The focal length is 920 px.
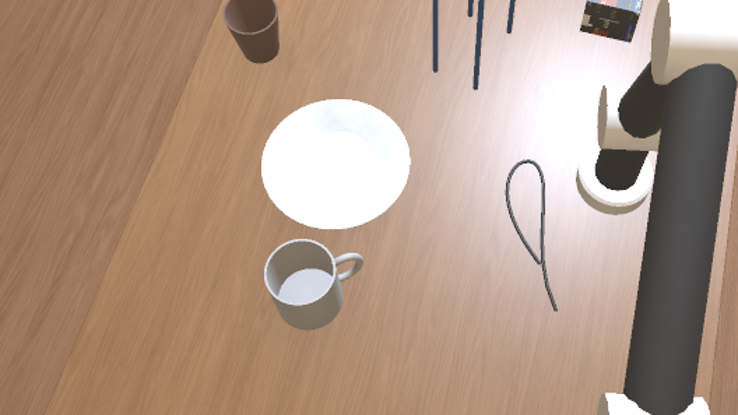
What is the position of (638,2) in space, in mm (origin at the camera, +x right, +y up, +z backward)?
(396, 304, -1319)

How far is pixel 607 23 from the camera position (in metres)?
1.353

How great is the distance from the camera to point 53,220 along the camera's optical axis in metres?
2.093

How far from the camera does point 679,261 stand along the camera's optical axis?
758mm

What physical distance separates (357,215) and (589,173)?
32.5cm

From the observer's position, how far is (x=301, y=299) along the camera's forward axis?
48.32 inches

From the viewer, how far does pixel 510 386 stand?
3.807 feet

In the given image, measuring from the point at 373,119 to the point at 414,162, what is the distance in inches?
3.42

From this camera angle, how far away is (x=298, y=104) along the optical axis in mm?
1365

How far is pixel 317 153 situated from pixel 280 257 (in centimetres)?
20.5

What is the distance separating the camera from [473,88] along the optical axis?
1357 mm

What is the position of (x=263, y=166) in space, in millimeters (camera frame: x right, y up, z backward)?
(-146, 56, -1299)

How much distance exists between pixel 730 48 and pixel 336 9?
0.786m

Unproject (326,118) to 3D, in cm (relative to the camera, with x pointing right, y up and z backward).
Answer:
(-6.1, 12.9, -133.8)

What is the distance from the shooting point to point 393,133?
131.3cm

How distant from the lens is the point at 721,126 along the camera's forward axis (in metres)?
0.766
